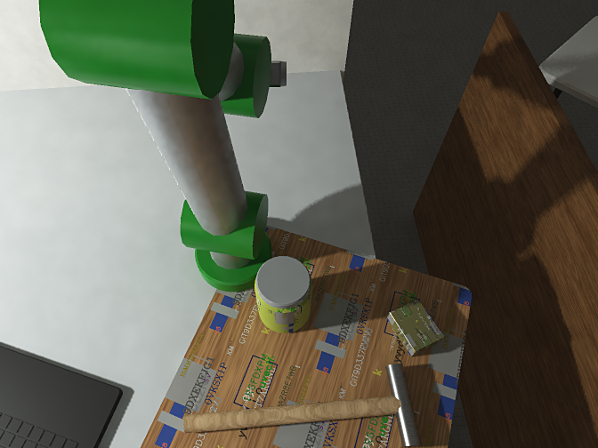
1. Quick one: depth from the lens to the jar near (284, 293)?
62.5 cm
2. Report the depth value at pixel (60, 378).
65.7 cm
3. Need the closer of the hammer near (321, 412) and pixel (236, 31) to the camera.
the hammer near (321, 412)
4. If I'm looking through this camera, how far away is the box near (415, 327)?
69.7 cm
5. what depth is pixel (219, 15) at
33.1 cm
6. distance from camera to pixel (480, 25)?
228.0 cm
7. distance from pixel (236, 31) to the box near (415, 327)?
71.0 cm
